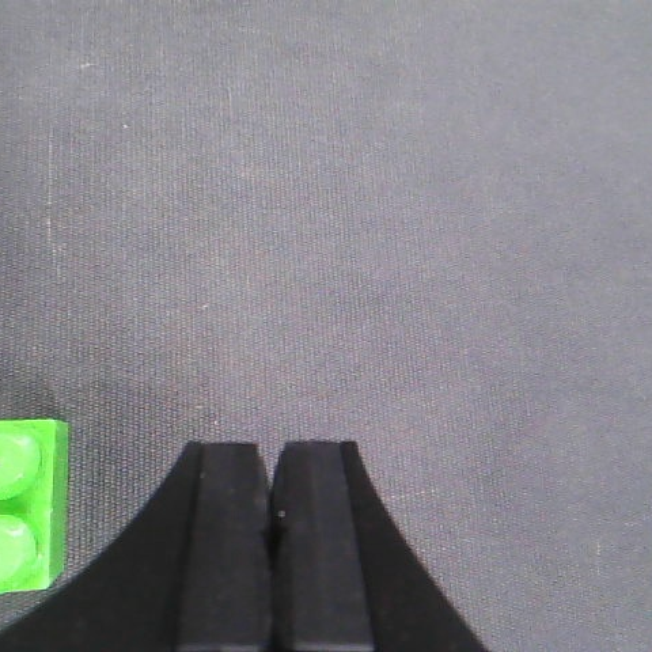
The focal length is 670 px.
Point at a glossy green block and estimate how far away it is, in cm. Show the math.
Location: (16, 461)
Edge pixels: (9, 592), (16, 420)
Span in the image = √((16 − 9)² + (592 − 420)²) = 172 px
Actual span ≈ 6.0 cm
Depth = focal length × actual span ÷ span in the image = 670 × 6.0 ÷ 172 = 23.4 cm
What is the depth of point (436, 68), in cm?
36.3
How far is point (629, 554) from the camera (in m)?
0.309
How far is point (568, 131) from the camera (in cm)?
36.4
